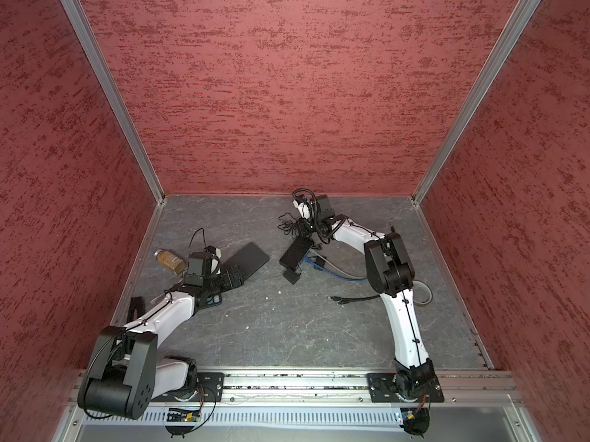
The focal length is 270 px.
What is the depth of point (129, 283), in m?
1.01
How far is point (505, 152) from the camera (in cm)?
80.6
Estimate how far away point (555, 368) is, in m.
0.66
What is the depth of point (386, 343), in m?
0.84
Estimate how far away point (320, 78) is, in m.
0.87
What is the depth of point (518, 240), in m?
0.76
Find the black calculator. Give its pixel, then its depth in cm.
(214, 298), 90.7 cm
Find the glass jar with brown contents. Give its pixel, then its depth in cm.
(173, 263), 95.7 cm
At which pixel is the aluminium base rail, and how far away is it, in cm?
(483, 390), 76.9 cm
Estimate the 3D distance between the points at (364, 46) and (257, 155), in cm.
52.2
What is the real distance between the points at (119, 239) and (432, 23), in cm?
118.9
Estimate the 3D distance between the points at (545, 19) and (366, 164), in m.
0.61
